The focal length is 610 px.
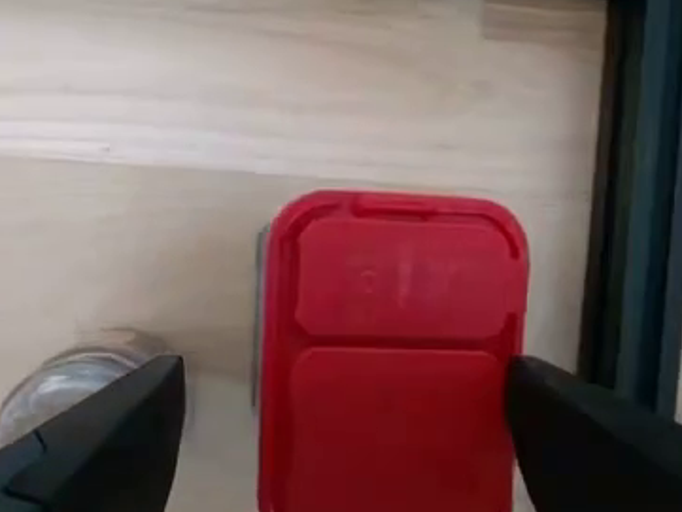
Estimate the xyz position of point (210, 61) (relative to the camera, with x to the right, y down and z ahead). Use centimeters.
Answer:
(-3.9, -5.8, 18.0)

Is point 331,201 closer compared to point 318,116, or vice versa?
point 331,201

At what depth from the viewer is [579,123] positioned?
197 mm

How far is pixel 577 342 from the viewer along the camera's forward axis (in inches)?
7.81

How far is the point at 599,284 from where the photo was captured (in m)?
0.193

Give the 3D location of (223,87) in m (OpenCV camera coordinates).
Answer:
(-0.035, -0.050, 0.181)

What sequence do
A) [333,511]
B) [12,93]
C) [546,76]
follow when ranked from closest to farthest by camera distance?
1. [333,511]
2. [12,93]
3. [546,76]

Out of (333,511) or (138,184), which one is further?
(138,184)

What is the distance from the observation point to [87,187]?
17.5cm

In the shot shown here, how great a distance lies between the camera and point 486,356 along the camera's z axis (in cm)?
11.1

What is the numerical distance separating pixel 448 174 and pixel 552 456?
0.113m

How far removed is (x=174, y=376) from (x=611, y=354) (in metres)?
0.139

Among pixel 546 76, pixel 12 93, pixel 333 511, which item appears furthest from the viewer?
pixel 546 76

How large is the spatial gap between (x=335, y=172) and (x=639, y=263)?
9.1cm

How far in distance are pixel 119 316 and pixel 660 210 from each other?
0.528 ft

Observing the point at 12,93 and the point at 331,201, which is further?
the point at 12,93

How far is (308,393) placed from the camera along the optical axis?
106 millimetres

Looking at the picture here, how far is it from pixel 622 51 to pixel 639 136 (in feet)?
0.092

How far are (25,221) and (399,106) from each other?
0.117 meters

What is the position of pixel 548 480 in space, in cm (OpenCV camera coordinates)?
(3.1, 3.4, 9.3)

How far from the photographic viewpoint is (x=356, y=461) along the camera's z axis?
0.354ft

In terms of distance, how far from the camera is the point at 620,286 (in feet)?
0.605

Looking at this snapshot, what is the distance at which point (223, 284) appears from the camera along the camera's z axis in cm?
18.1
